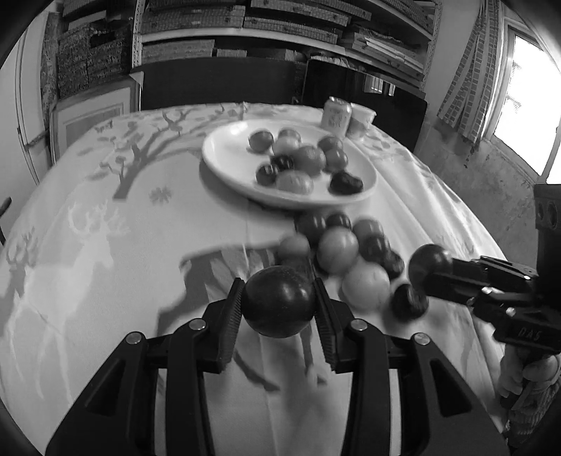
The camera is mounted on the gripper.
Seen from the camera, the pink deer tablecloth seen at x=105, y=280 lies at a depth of 145 millimetres.
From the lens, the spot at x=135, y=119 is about 400 millimetres away.
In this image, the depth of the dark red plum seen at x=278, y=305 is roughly 94 millimetres.
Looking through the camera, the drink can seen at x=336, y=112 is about 415 millimetres away.
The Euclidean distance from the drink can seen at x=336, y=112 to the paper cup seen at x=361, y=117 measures 72 millimetres.
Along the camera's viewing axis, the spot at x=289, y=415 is 106 millimetres out.
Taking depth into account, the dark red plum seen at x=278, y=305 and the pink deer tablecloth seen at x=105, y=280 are 165 millimetres apart.
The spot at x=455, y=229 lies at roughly 285 millimetres from the camera.
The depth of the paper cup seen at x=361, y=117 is 435 millimetres.
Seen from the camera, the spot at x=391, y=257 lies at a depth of 191 millimetres.
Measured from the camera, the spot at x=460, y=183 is 1092 millimetres away.
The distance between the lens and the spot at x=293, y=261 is 170 millimetres.
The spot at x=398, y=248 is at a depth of 235 millimetres.
